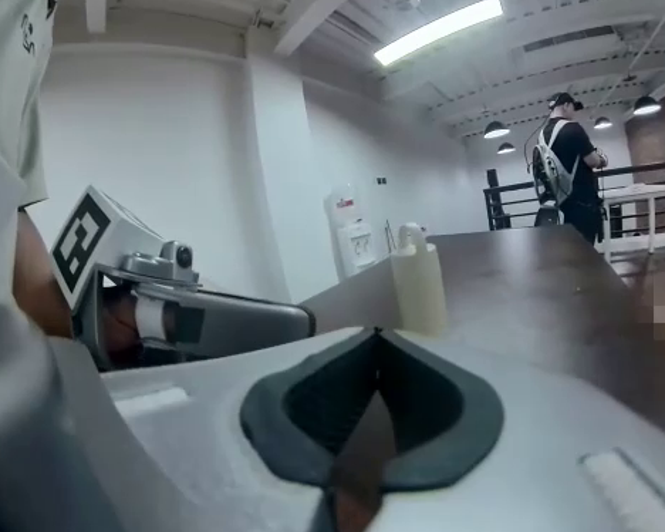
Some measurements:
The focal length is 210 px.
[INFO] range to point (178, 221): 54.7 in
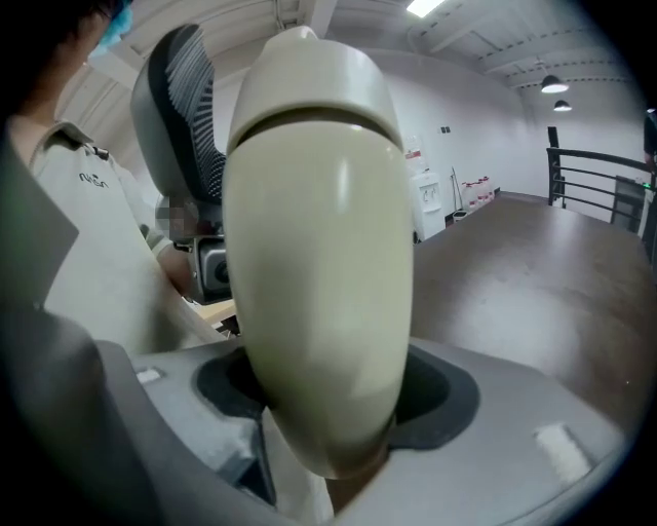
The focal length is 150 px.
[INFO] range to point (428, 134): 55.5 in
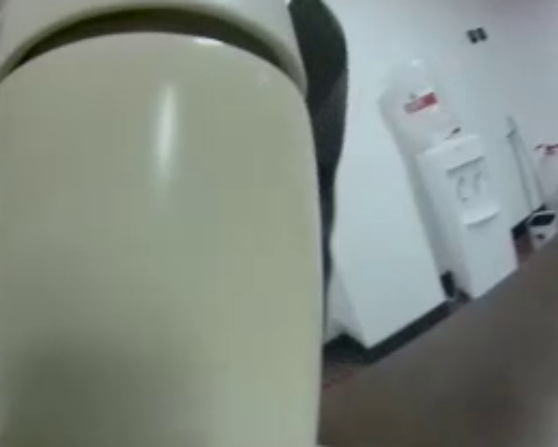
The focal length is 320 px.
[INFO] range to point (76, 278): 1.6 in
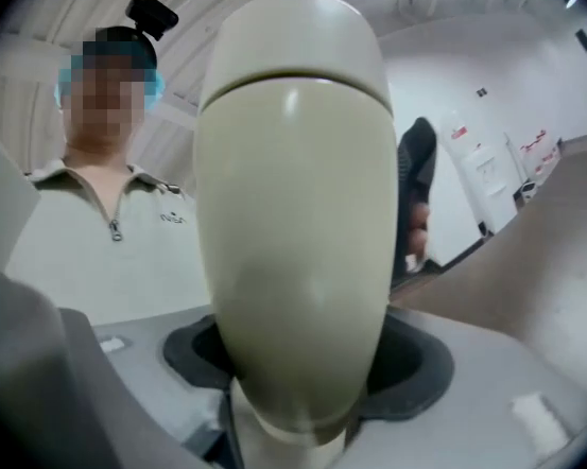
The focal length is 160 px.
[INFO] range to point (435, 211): 41.1 in
